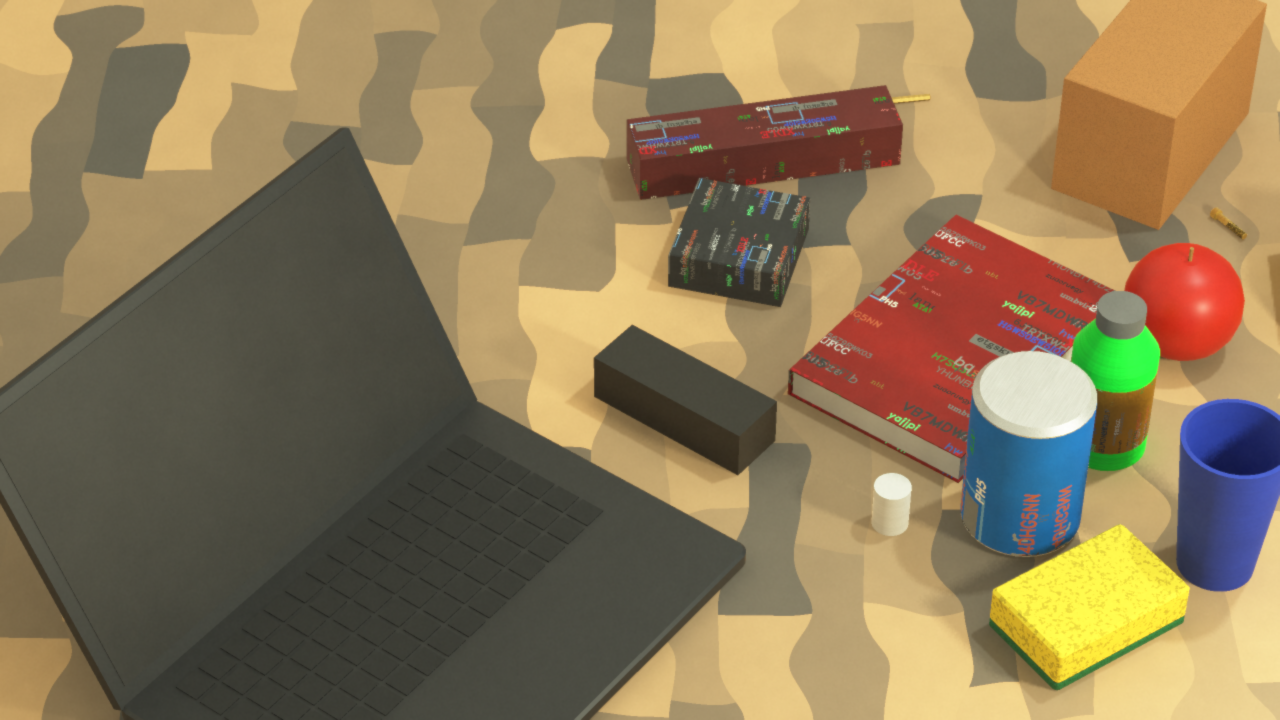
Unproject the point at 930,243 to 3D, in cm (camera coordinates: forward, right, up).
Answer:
(214.4, 19.3, 7.7)

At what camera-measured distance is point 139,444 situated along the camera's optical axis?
186.5 centimetres

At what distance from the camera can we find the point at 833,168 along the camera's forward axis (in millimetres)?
2227

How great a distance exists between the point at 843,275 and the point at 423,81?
1.172 ft

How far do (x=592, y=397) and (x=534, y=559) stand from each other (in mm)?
159

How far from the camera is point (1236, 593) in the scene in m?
1.945

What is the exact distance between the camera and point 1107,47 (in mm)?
2176

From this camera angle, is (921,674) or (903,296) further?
(903,296)

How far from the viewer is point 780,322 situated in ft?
6.956

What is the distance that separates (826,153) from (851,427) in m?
0.250

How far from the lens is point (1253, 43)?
2221 mm

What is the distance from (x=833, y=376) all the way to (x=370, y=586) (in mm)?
333

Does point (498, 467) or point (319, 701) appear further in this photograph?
point (498, 467)

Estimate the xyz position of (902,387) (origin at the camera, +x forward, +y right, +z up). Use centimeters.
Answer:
(204.3, 16.6, -1.7)

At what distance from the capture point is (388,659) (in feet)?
6.192

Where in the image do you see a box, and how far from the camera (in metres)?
[739, 242], 2.133 metres

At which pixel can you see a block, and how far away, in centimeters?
[685, 399], 201.7 centimeters

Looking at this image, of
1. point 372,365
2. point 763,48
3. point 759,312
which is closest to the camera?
point 372,365

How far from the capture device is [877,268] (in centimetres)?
215.9
